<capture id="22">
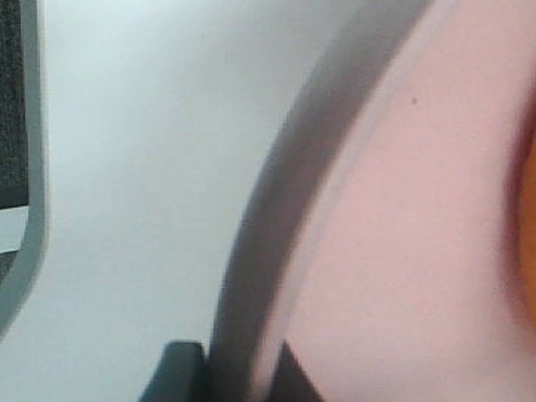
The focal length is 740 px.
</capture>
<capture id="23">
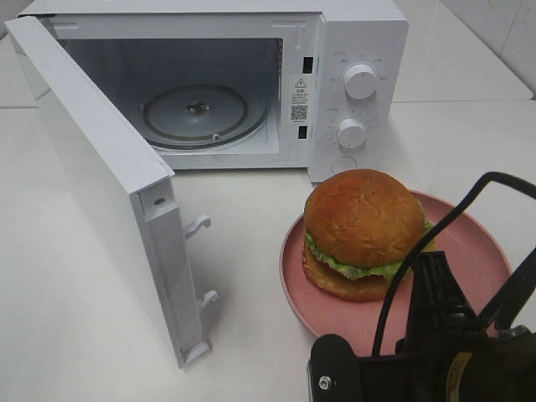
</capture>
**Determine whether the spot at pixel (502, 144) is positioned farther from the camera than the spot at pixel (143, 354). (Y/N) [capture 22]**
N

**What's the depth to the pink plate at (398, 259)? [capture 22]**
13.2 cm.

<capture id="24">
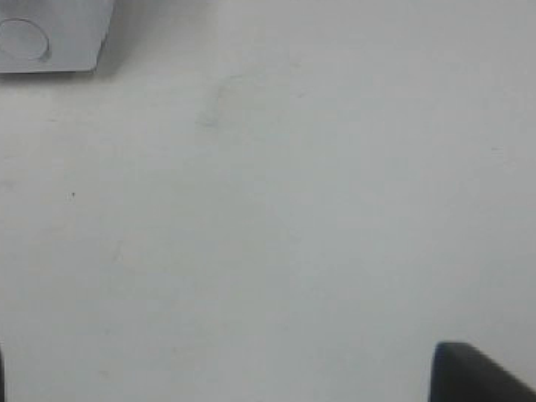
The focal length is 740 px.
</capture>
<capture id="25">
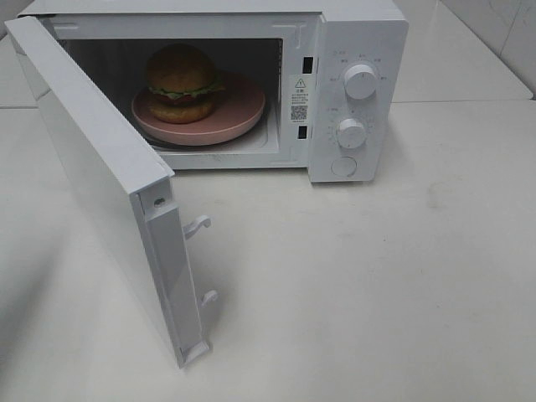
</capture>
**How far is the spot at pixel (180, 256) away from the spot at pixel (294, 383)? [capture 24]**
Roughly 10.3 cm in a straight line.

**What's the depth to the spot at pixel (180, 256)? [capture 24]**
Its depth is about 42.8 cm.

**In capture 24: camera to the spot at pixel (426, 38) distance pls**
Looks like 54.9 cm.

